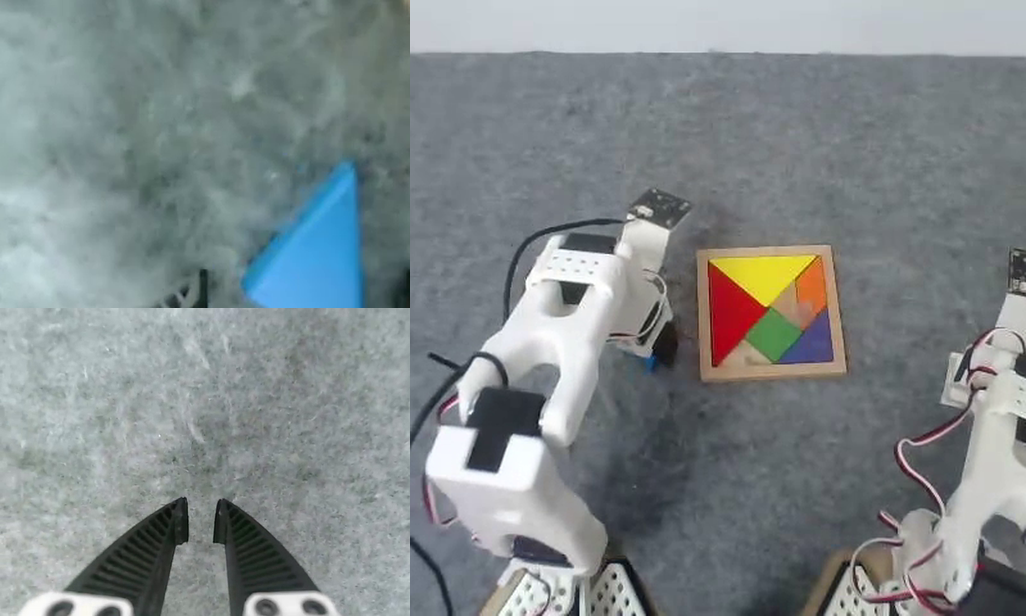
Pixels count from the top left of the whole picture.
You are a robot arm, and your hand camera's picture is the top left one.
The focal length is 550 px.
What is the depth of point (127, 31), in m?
0.103
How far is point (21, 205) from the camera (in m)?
0.116
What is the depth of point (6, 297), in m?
0.124
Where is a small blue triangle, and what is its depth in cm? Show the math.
Location: (318, 271)
Endpoints: (247, 269), (362, 263)
Size in the image = √((362 - 247)² + (269 - 263)²) = 115 px
Real size ≈ 2.5 cm
Distance = focal length · real size / size in the image = 550 · 2.5 / 115 = 12.0 cm
